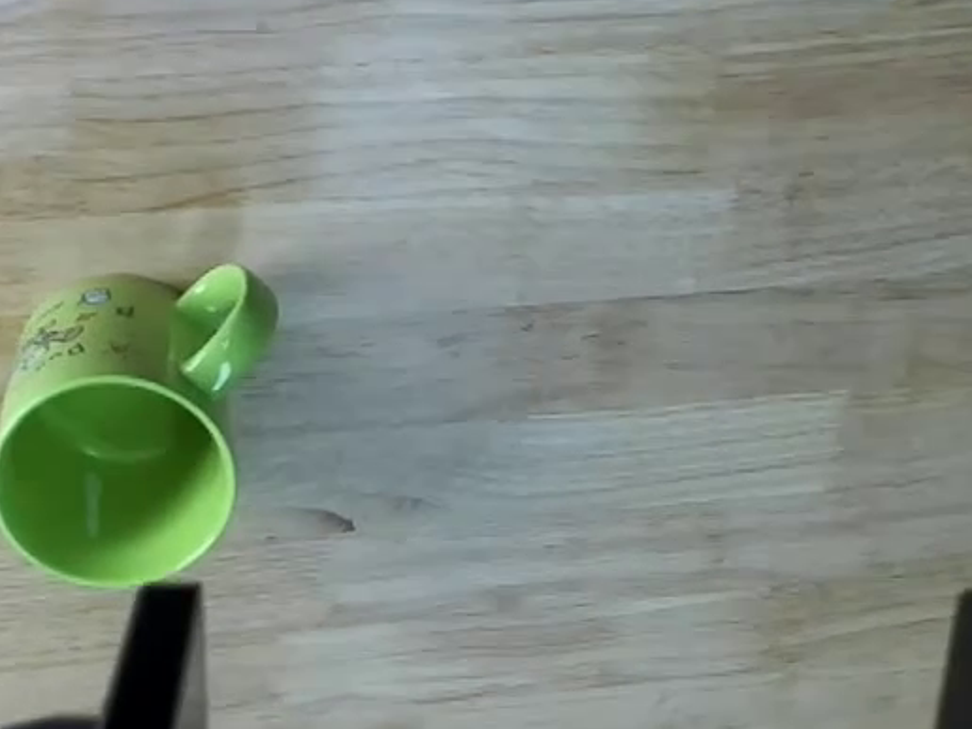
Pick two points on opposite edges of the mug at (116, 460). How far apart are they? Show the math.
Real size ≈ 11.8 cm
Edges: (87, 582), (158, 284)
Size in pixels = sqrt((158 - 87)^2 + (582 - 284)^2) = 306 px
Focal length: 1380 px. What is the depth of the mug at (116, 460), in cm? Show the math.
Depth = focal length * real size / size in pixels = 1380 * 11.8 / 306 = 53.2 cm
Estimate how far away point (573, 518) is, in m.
0.620
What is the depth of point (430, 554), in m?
0.623
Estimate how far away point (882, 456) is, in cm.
62.1
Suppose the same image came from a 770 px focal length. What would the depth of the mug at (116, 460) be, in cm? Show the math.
Depth = focal length * real size / size in pixels = 770 * 11.8 / 306 = 29.7 cm
